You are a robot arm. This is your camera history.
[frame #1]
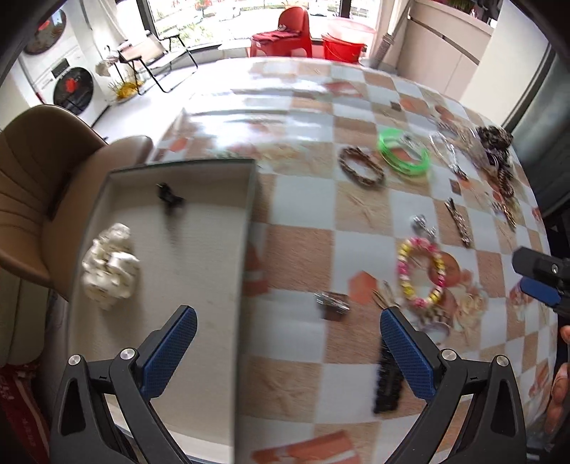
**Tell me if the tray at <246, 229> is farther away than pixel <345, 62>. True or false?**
False.

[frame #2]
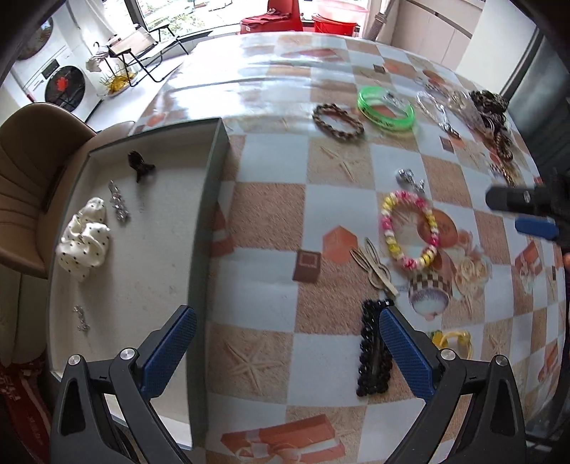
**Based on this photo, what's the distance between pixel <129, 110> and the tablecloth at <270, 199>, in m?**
1.798 m.

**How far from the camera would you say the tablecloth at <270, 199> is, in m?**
0.193 m.

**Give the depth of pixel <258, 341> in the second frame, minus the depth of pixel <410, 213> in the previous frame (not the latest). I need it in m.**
-0.068 m.

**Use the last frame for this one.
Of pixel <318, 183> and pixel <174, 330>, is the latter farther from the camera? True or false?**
False.

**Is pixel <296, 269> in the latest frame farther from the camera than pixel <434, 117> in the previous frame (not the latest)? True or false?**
False.

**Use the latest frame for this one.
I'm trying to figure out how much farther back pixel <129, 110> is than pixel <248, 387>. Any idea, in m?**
0.972 m.

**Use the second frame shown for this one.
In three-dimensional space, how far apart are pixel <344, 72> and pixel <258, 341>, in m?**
0.372 m.

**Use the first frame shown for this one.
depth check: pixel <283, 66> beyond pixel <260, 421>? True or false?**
True.

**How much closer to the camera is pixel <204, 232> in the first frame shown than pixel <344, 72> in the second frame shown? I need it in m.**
0.043 m.

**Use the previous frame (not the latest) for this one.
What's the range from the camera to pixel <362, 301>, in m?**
0.193 m.

